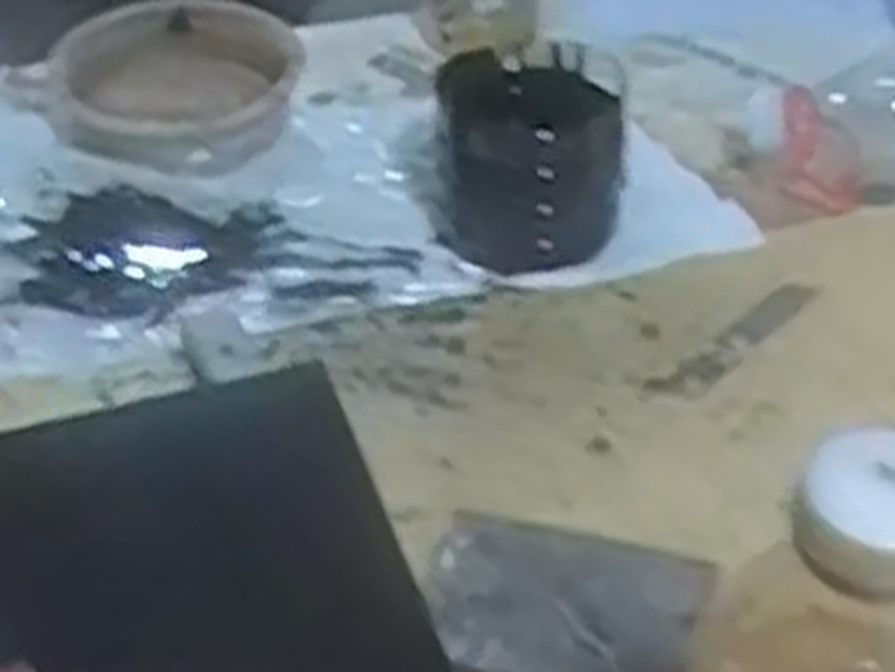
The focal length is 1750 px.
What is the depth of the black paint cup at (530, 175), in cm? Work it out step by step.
Endpoints: (556, 50), (556, 269)
Real span ≈ 10.3 cm
Span in the image = 269 - 50 = 219 px
Depth = focal length · real span / span in the image = 1750 · 10.3 / 219 = 82.3 cm
